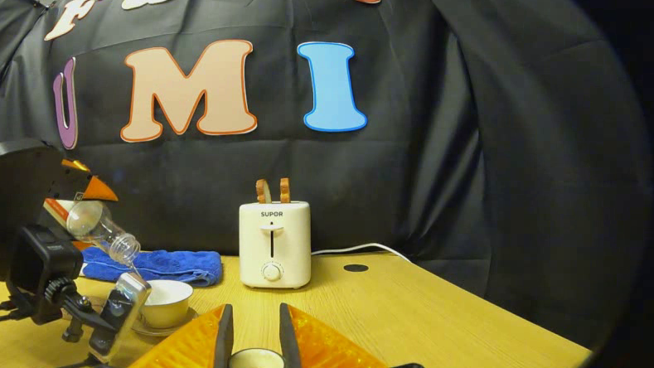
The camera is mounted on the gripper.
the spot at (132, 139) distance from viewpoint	56.2 cm
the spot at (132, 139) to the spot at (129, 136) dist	1.5 cm
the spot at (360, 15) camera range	71.6 cm
